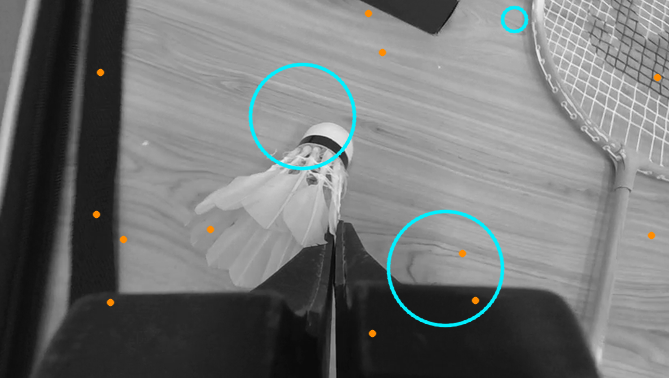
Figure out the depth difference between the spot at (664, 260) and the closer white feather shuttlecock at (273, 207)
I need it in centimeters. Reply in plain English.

The spot at (664, 260) is more remote from the camera than the white feather shuttlecock at (273, 207) by 8.8 cm.

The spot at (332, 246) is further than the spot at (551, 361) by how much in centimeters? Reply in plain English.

In this image, the spot at (332, 246) is behind the spot at (551, 361) by roughly 8.4 cm.

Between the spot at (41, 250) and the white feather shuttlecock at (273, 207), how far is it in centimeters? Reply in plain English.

The direct distance between the white feather shuttlecock at (273, 207) and the spot at (41, 250) works out to 10.8 cm.

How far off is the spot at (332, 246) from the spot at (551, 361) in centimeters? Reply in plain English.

Taking depth into account, the spot at (551, 361) and the spot at (332, 246) are 8.7 cm apart.

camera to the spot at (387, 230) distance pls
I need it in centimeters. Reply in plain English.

In this image, the depth of the spot at (387, 230) is roughly 18.8 cm.

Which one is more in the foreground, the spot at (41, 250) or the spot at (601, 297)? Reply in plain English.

The spot at (41, 250) and the spot at (601, 297) differ in depth, and the closer of them is the spot at (41, 250).

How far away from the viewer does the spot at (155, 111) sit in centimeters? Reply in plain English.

The z-distance from the camera to the spot at (155, 111) is 18.2 cm.

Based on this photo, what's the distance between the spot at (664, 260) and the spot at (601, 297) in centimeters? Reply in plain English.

The straight-line distance between the spot at (664, 260) and the spot at (601, 297) is 6.3 cm.

